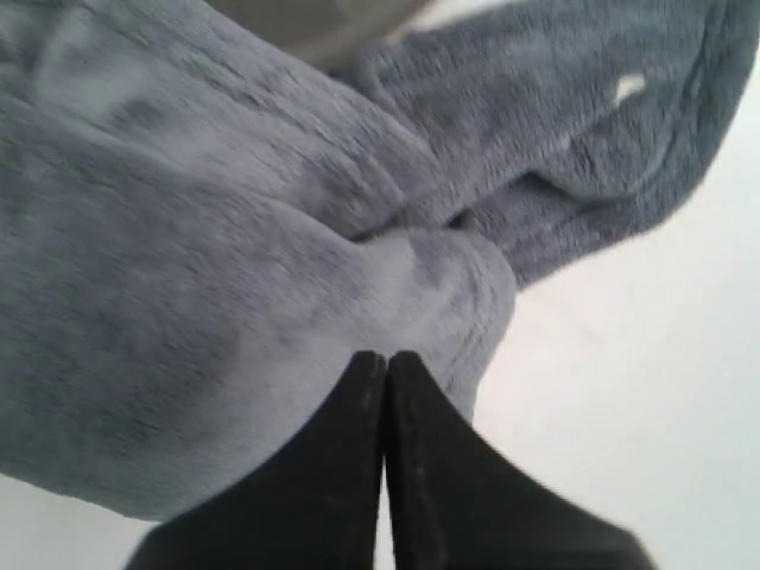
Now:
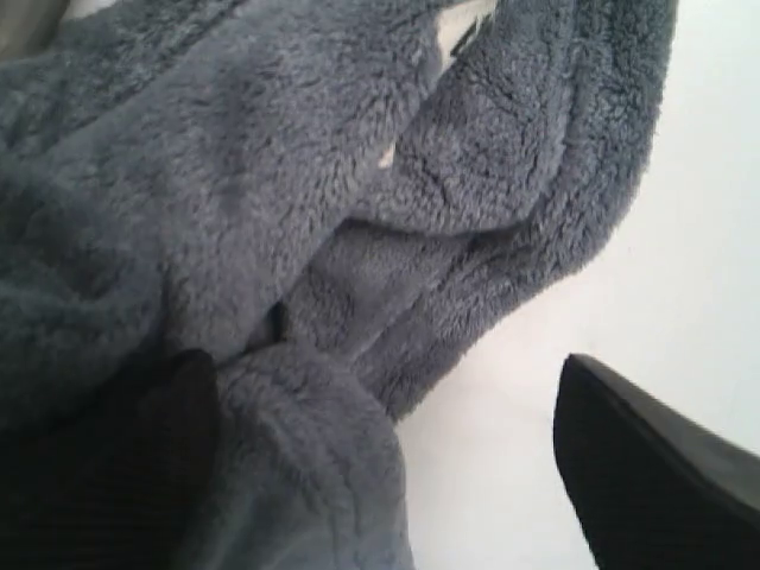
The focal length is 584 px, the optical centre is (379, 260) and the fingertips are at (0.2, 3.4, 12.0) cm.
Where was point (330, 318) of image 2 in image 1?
[493, 224]
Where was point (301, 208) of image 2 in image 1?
[521, 152]
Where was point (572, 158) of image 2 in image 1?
[666, 168]
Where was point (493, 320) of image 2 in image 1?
[580, 254]
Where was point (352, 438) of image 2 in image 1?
[499, 284]
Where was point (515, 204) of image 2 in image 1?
[629, 184]
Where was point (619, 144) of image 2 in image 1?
[691, 166]
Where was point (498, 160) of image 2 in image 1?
[626, 159]
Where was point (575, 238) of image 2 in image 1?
[653, 212]
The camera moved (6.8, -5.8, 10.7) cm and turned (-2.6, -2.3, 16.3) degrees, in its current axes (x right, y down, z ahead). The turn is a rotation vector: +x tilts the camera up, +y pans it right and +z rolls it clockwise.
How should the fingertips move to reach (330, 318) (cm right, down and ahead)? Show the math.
Same point in image 1: (493, 224)
Lens distortion: small
With the camera's turn undone = (493, 224) rotated by (2.6, 2.3, -16.3) degrees = (499, 163)
Parallax in x = 499 - 330 = 169 px
Pixels from centre = 499 - 379 = 120 px
Depth = (focal length · move right - pixels from centre · move ahead) / parallax = (584 · 6.8 - 120 · 10.7) / 169 = (3971.2 - 1284) / 169 = 2687.2 / 169 = 15.9 cm
Right of the camera = (x - centre x) · depth / focal length = (330 - 379) · 15.9 / 584 = -1.3 cm
Down from the camera = (y - centre y) · depth / focal length = (318 - 260) · 15.9 / 584 = 1.6 cm
From the fingertips = (right, down, depth) - fingertips = (-1.3, 1.6, 15.9) - (0.2, 3.4, 12.0) = (-1.5, -1.8, 3.9) cm
Between the fingers? no
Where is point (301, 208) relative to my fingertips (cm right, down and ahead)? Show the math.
Same point in image 1: (521, 152)
Lens distortion: small
With the camera's turn undone = (521, 152) rotated by (2.6, 2.3, -16.3) degrees = (507, 84)
Parallax in x = 507 - 301 = 206 px
Pixels from centre = 507 - 379 = 128 px
Depth = (focal length · move right - pixels from centre · move ahead) / parallax = (584 · 6.8 - 128 · 10.7) / 206 = (3971.2 - 1369.6) / 206 = 2601.6 / 206 = 12.6 cm
Right of the camera = (x - centre x) · depth / focal length = (301 - 379) · 12.6 / 584 = -1.7 cm
Down from the camera = (y - centre y) · depth / focal length = (208 - 260) · 12.6 / 584 = -1.1 cm
From the fingertips = (right, down, depth) - fingertips = (-1.7, -1.1, 12.6) - (0.2, 3.4, 12.0) = (-1.9, -4.5, 0.6) cm
Between the fingers? no
